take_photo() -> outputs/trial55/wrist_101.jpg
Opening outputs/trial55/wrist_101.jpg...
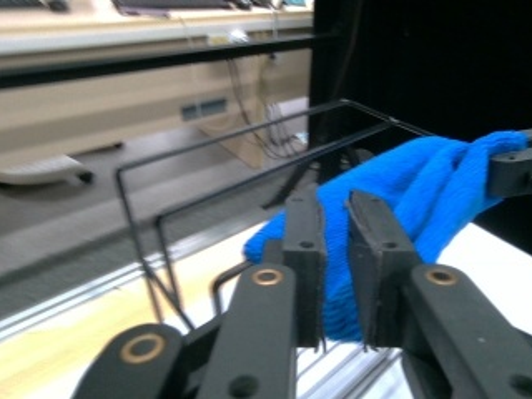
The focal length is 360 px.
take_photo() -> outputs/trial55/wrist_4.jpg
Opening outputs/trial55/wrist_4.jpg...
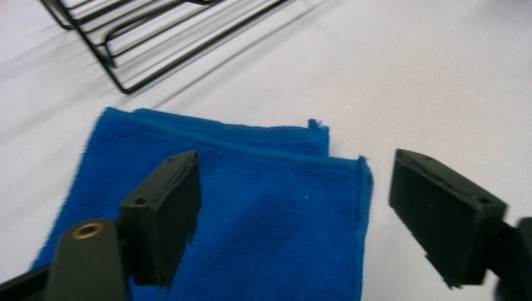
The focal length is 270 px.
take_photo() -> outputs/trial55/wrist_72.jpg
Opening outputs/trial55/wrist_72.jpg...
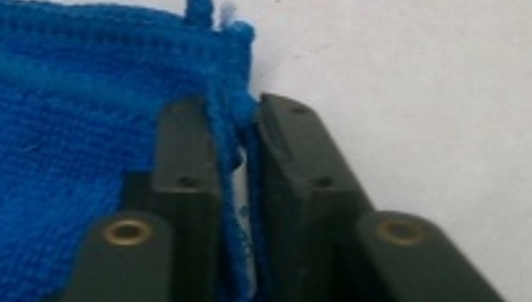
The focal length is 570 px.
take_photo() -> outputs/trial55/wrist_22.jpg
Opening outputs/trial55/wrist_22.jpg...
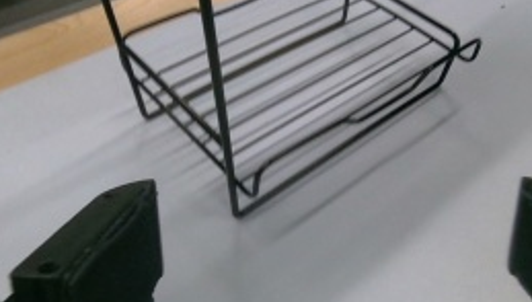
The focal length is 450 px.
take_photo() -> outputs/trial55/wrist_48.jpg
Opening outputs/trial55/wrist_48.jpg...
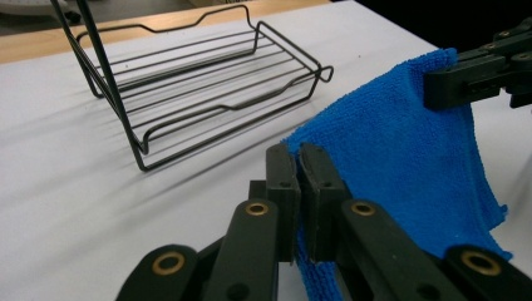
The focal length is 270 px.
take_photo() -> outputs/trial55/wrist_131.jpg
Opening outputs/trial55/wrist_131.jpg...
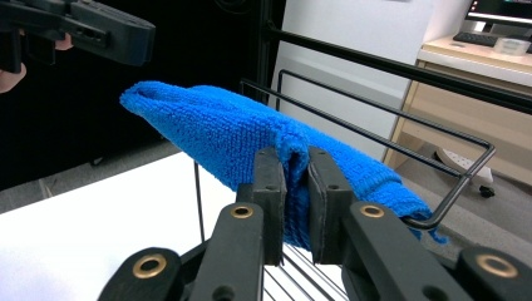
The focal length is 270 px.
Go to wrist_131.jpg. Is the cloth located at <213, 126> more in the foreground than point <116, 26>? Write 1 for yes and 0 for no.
1

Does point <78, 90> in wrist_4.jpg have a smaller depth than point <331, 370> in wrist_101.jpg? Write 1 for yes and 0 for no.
1

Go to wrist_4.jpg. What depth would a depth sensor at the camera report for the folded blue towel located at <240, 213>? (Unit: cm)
14.7

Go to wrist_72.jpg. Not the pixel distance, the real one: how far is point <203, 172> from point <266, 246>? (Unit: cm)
1.8

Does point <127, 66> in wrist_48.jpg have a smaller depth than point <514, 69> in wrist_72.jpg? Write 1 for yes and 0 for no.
0

